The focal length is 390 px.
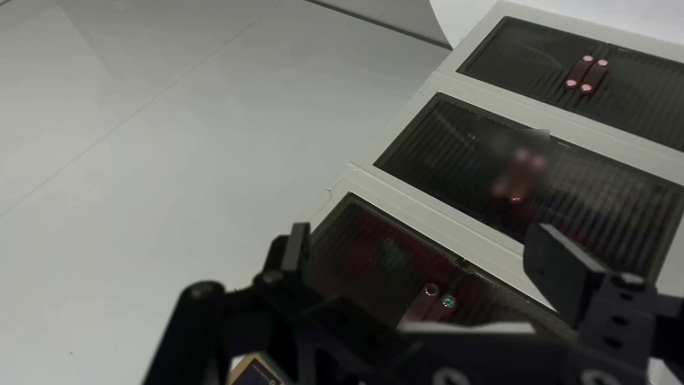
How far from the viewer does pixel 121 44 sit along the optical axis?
57.33 inches

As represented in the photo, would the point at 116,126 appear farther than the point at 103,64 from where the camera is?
No

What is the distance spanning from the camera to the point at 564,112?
655 mm

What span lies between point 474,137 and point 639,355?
0.60 meters

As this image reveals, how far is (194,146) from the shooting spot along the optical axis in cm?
110.7

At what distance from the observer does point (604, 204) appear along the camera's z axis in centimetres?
55.6

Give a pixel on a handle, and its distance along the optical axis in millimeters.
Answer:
[419, 309], 488 millimeters

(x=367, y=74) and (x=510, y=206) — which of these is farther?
(x=367, y=74)

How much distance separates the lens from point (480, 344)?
0.304ft

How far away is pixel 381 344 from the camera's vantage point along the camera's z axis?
8.4 cm

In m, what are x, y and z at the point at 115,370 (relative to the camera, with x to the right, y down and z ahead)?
(-0.457, 0.354, 0.785)

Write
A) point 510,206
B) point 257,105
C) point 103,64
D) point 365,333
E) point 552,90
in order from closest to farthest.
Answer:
point 365,333, point 510,206, point 552,90, point 257,105, point 103,64

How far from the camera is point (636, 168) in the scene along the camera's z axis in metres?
0.58

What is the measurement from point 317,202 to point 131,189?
678 mm

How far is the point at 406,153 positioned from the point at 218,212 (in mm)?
533

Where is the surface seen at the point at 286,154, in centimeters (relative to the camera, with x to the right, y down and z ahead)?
(-15.3, -10.6, 105.3)

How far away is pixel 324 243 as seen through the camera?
0.57 meters

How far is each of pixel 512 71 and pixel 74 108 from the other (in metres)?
1.30
